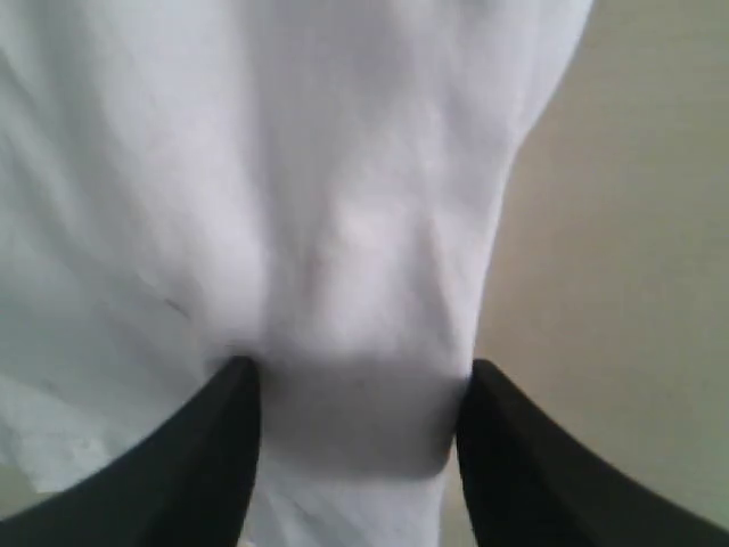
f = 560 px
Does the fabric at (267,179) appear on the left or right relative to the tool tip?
Left
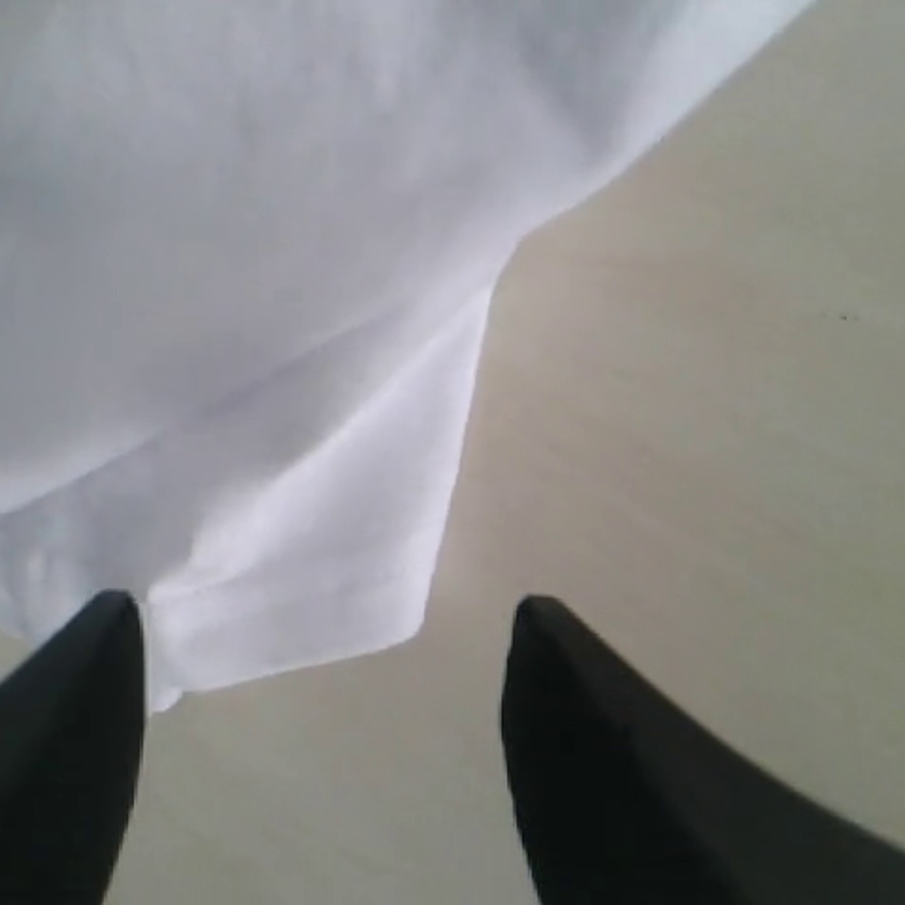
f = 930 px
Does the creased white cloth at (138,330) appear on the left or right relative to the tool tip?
Left
